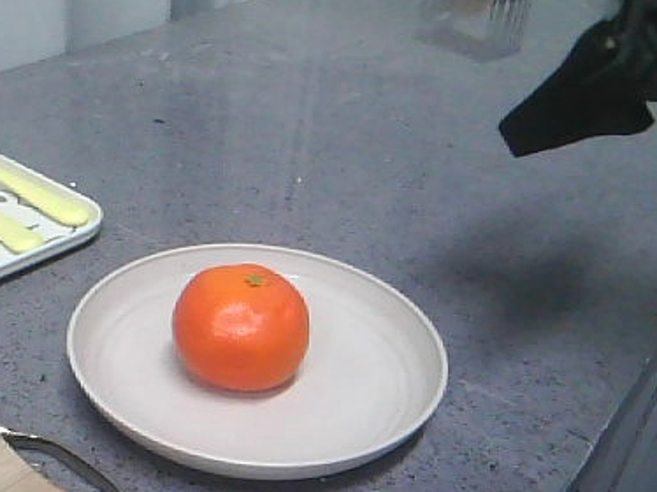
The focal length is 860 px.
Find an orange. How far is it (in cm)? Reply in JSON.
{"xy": [241, 317], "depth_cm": 42.7}
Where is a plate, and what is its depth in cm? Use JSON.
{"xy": [366, 387], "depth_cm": 46.7}
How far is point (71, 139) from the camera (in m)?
0.724
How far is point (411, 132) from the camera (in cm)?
77.5
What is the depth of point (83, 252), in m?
0.574
